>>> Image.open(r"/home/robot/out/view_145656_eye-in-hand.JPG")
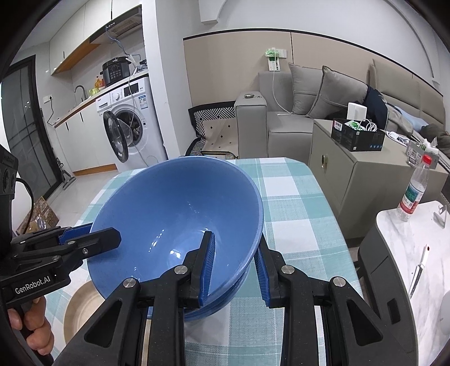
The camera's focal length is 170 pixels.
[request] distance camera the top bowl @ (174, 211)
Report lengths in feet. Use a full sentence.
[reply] The top bowl @ (174, 211) sits 0.7 ft from the camera.
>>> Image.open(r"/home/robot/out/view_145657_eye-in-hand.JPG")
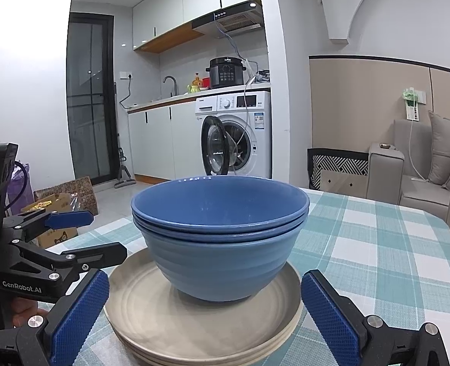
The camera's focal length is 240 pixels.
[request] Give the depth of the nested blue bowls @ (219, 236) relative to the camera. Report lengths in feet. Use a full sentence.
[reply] The photo places the nested blue bowls @ (219, 236) at a depth of 0.5 ft.
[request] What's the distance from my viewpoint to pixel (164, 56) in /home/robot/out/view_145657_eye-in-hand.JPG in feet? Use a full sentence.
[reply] The depth of pixel (164, 56) in /home/robot/out/view_145657_eye-in-hand.JPG is 8.8 ft.
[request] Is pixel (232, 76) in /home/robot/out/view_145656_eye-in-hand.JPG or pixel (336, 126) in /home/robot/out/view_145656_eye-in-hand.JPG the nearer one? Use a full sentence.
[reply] Of pixel (232, 76) in /home/robot/out/view_145656_eye-in-hand.JPG and pixel (336, 126) in /home/robot/out/view_145656_eye-in-hand.JPG, the one in front from the camera's view is pixel (336, 126) in /home/robot/out/view_145656_eye-in-hand.JPG.
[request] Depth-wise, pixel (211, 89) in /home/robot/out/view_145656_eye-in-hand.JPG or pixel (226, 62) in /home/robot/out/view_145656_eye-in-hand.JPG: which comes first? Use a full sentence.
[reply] Pixel (211, 89) in /home/robot/out/view_145656_eye-in-hand.JPG and pixel (226, 62) in /home/robot/out/view_145656_eye-in-hand.JPG differ in depth, and the closer of them is pixel (226, 62) in /home/robot/out/view_145656_eye-in-hand.JPG.
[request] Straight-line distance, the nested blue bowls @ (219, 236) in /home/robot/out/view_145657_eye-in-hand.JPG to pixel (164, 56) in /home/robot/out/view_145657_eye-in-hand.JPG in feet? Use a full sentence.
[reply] Measured point to point, the nested blue bowls @ (219, 236) in /home/robot/out/view_145657_eye-in-hand.JPG and pixel (164, 56) in /home/robot/out/view_145657_eye-in-hand.JPG are 10.4 ft apart.
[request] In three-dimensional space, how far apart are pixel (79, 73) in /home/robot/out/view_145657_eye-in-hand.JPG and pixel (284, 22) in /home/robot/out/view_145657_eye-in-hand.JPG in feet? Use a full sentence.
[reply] The actual distance between pixel (79, 73) in /home/robot/out/view_145657_eye-in-hand.JPG and pixel (284, 22) in /home/robot/out/view_145657_eye-in-hand.JPG is close to 6.9 ft.
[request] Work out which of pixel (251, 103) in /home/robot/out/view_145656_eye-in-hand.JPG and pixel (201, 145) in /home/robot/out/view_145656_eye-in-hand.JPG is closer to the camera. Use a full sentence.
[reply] Measured from the camera, the closer of pixel (251, 103) in /home/robot/out/view_145656_eye-in-hand.JPG and pixel (201, 145) in /home/robot/out/view_145656_eye-in-hand.JPG is pixel (251, 103) in /home/robot/out/view_145656_eye-in-hand.JPG.
